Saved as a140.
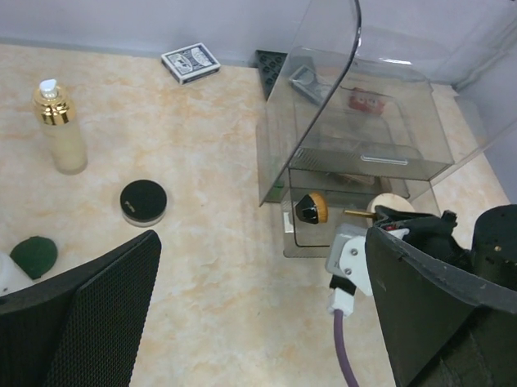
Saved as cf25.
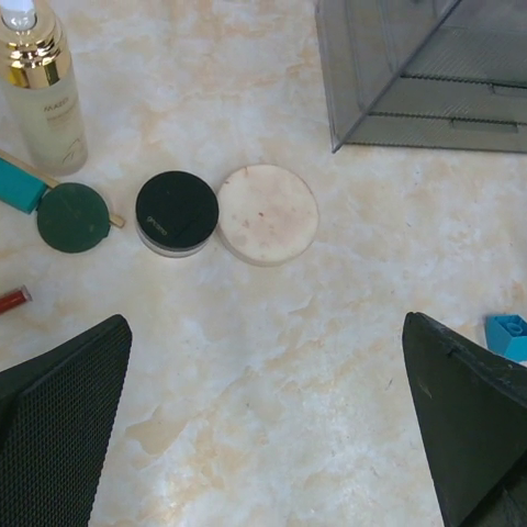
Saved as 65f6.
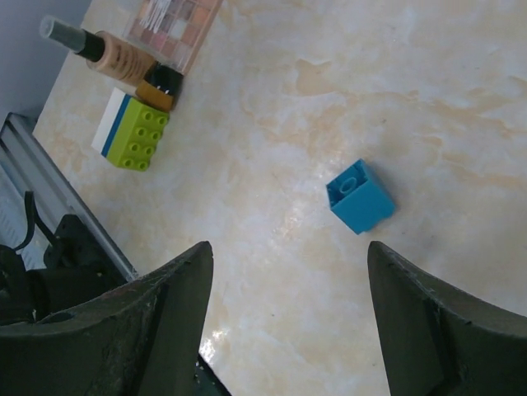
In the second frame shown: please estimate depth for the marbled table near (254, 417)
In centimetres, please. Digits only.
35.7
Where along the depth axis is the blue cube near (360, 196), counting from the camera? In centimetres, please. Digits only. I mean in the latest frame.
22.1
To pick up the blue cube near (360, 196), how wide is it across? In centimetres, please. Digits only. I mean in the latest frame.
3.4
